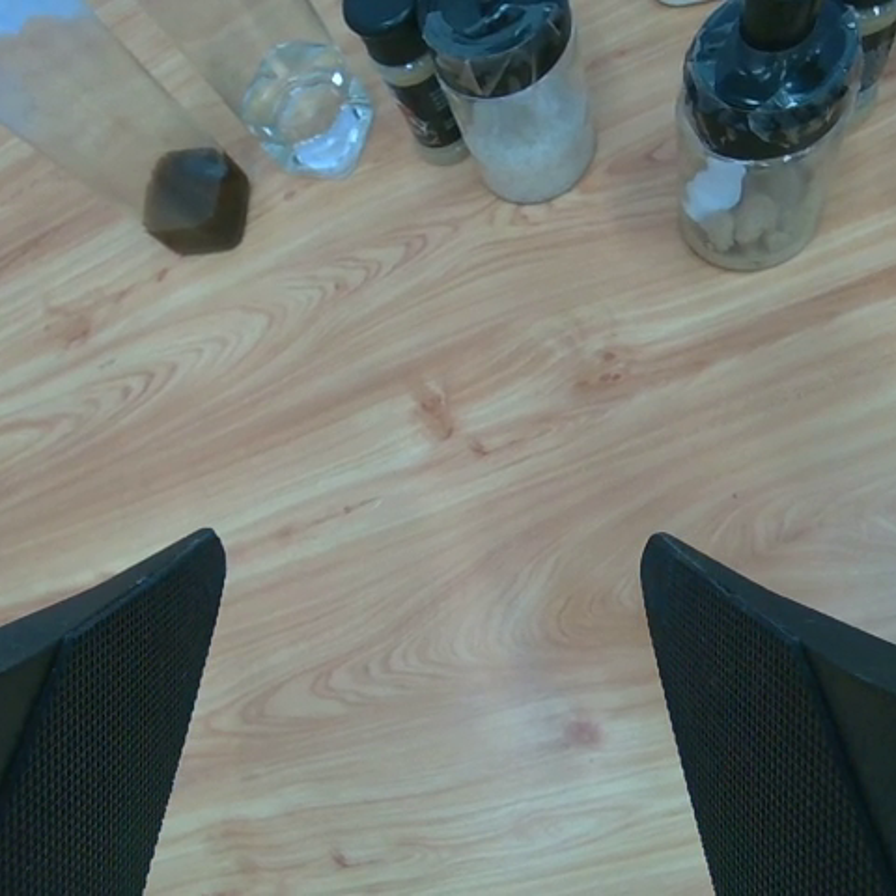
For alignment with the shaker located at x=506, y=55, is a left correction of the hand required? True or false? false
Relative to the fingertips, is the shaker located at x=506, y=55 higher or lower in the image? higher
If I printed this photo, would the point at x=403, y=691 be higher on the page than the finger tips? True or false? false
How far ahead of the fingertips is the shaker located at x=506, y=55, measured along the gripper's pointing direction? 22.6 cm
